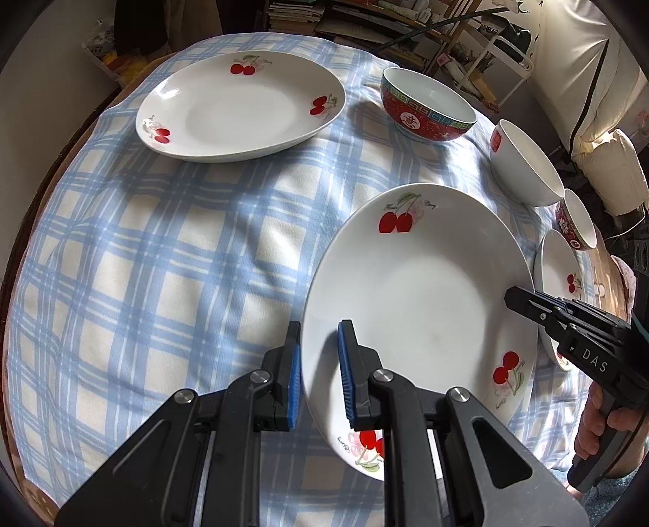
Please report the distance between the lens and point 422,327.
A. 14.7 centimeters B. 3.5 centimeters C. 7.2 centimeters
A.
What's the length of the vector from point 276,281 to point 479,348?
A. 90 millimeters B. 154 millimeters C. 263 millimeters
B.
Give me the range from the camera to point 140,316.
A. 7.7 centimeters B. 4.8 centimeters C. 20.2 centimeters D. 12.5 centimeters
D.
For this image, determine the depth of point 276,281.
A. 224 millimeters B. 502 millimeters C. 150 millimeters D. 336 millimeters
C.
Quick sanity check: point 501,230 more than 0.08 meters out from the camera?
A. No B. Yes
B.
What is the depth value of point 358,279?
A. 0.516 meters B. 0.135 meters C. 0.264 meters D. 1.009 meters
B.
